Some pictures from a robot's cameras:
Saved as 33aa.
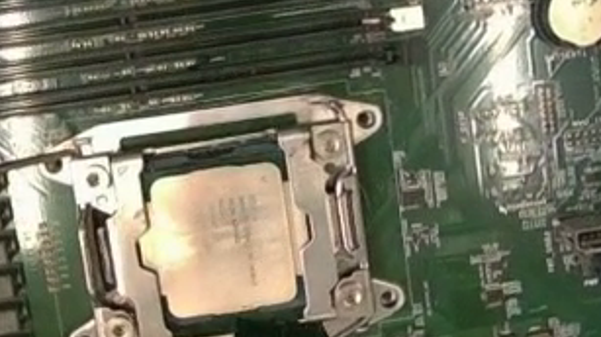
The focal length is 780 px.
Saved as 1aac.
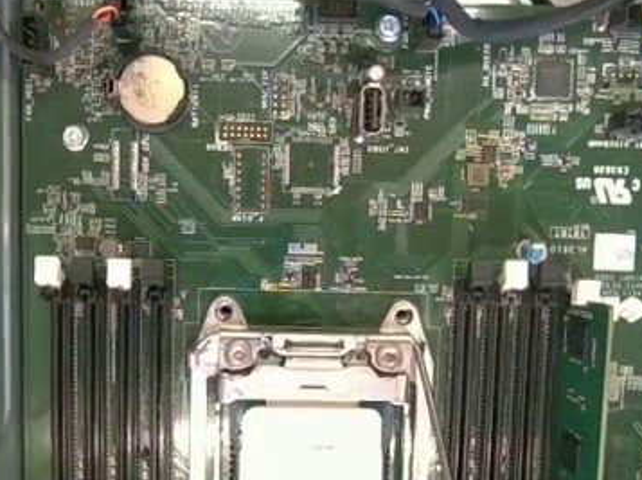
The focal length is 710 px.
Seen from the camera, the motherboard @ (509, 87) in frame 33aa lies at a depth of 0.237 metres.
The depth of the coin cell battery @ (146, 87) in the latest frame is 0.213 metres.
